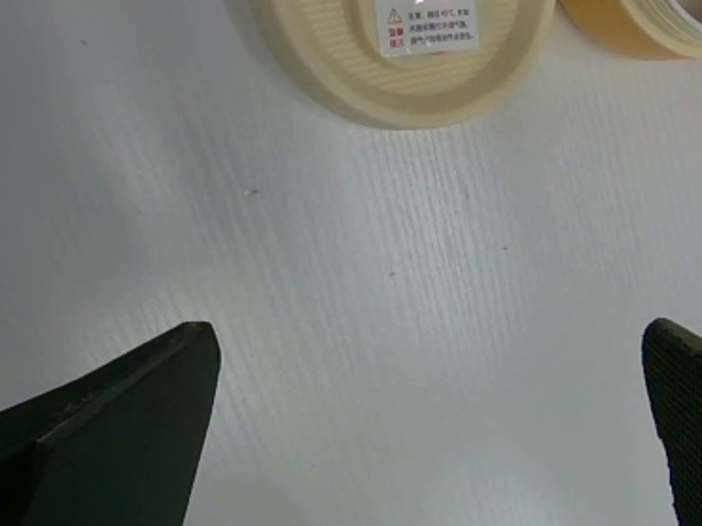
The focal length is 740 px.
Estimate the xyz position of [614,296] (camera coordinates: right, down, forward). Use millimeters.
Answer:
(120, 15, 330)

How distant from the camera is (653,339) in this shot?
0.459ft

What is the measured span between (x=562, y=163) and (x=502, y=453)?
128 mm

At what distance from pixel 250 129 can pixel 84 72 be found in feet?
0.178

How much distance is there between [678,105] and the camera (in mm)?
326

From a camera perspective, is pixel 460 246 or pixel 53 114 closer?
pixel 53 114

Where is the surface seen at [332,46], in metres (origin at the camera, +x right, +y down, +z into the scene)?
(-0.006, -0.073, 0.247)

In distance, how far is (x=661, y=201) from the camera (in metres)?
0.331

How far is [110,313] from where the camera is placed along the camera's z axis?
248mm

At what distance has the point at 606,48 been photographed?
304 millimetres

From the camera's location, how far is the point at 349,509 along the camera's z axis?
295 mm

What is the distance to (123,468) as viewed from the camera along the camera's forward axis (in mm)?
111

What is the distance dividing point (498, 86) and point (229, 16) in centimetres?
9.9

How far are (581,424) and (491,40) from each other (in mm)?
179

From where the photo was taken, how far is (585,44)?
30.0 cm

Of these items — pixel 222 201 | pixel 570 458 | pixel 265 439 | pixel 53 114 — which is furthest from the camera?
pixel 570 458

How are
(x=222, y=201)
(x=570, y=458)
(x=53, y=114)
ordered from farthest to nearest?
(x=570, y=458) > (x=222, y=201) > (x=53, y=114)

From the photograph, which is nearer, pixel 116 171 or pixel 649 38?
pixel 116 171

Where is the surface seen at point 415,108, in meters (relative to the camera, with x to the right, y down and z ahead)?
(0.023, -0.055, 0.261)

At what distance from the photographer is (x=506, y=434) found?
1.046 feet

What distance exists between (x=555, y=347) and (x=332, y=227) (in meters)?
0.120

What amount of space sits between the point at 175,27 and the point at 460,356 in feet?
0.542

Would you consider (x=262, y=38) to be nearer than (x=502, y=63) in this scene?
Yes
